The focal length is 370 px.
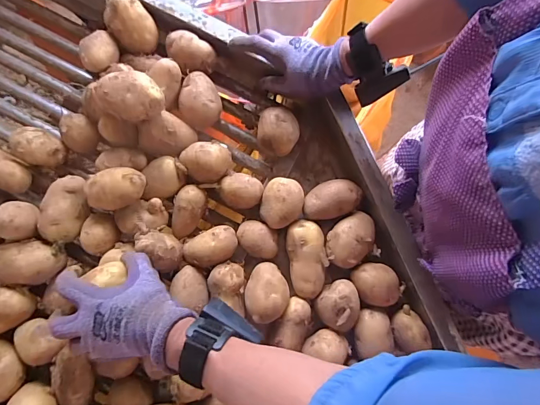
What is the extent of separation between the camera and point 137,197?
0.453 meters

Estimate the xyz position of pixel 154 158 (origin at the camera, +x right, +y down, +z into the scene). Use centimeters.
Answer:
(-15.6, -5.9, 50.2)

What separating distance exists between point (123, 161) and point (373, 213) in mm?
337

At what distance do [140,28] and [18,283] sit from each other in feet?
1.194

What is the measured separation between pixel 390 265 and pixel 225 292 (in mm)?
218

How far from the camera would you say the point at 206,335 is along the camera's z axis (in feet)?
1.069

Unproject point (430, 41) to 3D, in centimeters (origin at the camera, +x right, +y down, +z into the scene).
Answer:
(17.5, -17.6, 39.2)

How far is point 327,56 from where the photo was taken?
45.7cm

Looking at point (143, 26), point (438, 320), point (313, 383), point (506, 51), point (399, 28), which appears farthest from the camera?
point (143, 26)

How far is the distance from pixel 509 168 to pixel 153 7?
19.93 inches

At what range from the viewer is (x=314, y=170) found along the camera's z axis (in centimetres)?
52.9

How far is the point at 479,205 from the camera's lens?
0.754ft

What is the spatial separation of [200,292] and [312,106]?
0.315 m

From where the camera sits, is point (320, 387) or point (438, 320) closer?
point (320, 387)

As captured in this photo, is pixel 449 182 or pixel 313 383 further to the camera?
pixel 313 383

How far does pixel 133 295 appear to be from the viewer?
360 mm

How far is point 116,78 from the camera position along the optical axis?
44.3 cm

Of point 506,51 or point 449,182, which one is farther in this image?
point 449,182

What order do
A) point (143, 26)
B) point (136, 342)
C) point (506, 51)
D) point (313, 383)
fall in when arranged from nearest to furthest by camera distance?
point (506, 51) → point (313, 383) → point (136, 342) → point (143, 26)

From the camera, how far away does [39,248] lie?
1.488 ft

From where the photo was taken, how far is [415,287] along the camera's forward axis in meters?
0.461

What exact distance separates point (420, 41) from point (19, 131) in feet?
1.648

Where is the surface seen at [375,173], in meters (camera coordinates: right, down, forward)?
(0.139, -0.038, 0.476)
